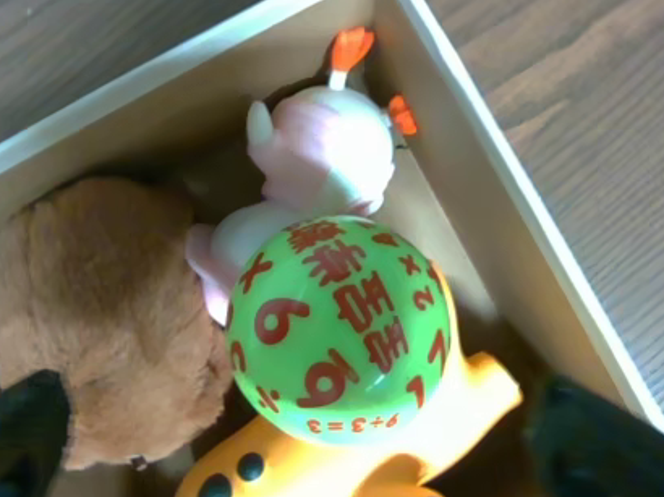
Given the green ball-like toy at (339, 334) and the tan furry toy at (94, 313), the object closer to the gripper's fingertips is the green ball-like toy.
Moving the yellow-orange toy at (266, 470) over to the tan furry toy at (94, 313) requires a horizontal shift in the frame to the left.
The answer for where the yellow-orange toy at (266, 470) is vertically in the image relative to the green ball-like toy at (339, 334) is down.
